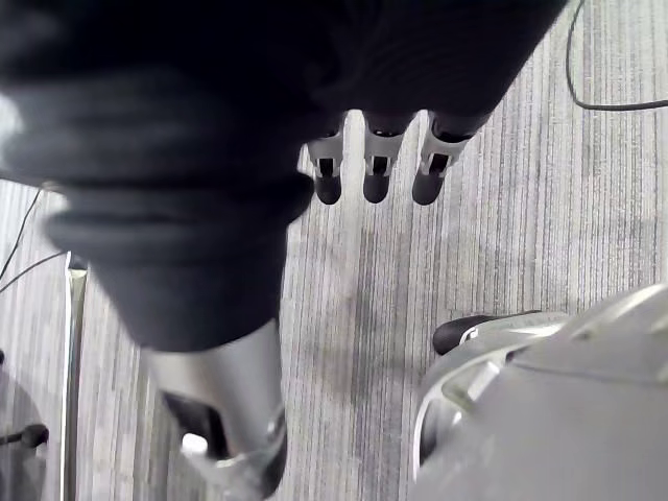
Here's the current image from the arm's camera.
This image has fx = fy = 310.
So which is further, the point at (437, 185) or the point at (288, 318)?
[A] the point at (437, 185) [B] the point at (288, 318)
[B] the point at (288, 318)
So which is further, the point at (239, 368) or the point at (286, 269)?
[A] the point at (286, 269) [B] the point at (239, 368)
[A] the point at (286, 269)
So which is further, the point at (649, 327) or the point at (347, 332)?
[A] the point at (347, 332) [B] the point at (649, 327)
[A] the point at (347, 332)
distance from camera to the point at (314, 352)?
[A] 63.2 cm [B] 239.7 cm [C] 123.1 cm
[A] 63.2 cm
